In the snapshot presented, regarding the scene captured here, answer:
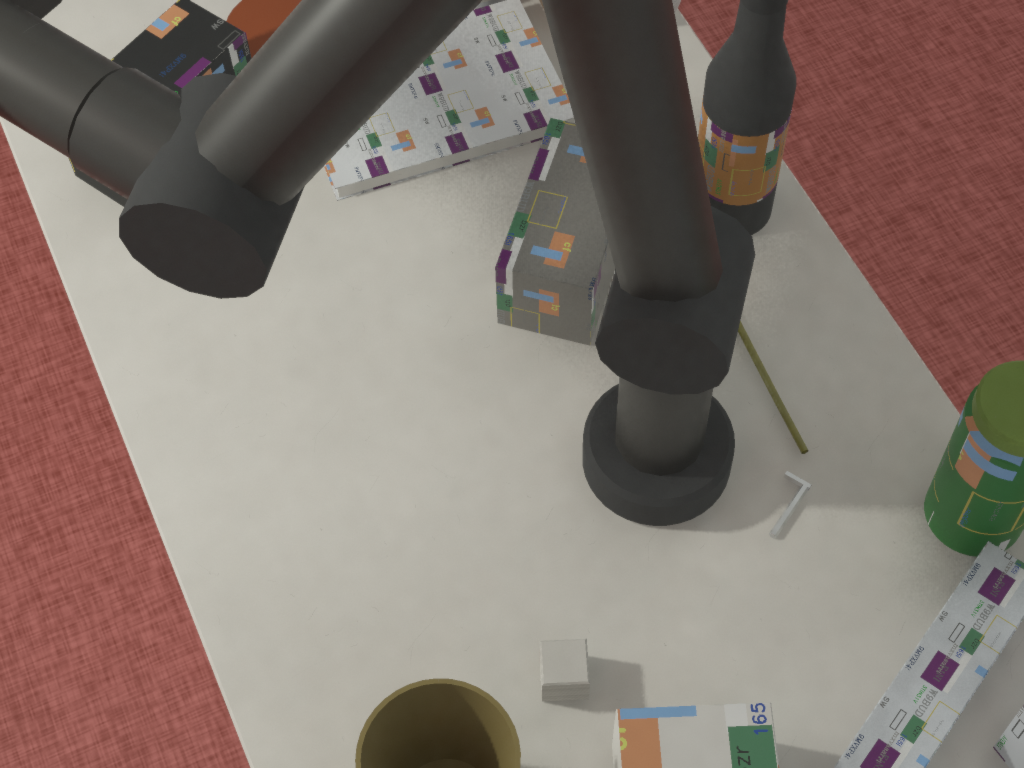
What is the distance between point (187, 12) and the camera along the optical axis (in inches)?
48.08

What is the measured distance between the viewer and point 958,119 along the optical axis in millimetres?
2064

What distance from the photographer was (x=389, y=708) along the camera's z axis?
92.8 cm

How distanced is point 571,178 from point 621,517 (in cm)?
23.8

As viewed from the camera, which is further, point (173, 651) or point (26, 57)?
point (173, 651)

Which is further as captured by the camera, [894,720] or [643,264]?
[894,720]

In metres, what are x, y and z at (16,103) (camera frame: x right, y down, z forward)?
(-0.243, -0.138, 0.814)

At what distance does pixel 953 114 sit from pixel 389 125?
1060 mm

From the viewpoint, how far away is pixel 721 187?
115.2 cm

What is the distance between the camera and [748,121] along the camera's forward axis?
1.086 meters

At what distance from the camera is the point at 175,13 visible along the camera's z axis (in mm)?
1221

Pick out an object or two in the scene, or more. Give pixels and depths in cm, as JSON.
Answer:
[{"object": "hex key", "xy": [792, 503], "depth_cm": 108.2}]

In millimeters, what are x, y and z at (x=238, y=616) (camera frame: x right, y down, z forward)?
(-174, 148, 1053)

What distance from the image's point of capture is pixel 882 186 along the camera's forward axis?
201.2 centimetres

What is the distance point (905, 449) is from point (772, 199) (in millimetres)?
206

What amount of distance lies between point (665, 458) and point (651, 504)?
0.033 m

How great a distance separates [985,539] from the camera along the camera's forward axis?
1038 mm

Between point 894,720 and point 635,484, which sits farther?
point 635,484
